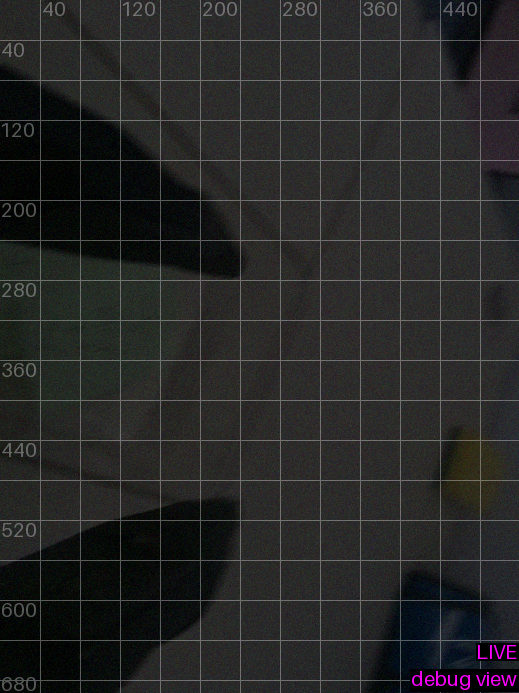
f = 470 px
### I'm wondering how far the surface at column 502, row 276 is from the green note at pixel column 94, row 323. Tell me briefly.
Around 21.5 inches, point to point.

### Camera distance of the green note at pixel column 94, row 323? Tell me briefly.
The camera is 7.7 inches from the green note at pixel column 94, row 323.

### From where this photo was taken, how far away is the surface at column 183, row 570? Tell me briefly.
Around 2.7 inches.

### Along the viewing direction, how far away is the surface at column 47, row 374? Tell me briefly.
I'd say 7.3 inches.

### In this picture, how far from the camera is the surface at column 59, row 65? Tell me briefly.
I'd estimate 6.6 inches.

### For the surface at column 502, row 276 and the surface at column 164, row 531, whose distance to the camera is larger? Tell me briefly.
The surface at column 502, row 276 is further away.

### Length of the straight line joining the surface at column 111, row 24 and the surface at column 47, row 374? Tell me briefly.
About 5.6 inches, straight-line.

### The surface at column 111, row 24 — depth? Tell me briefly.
The surface at column 111, row 24 sits about 7.1 inches away.

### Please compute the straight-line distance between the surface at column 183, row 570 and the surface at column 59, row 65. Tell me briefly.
roughly 7.0 inches

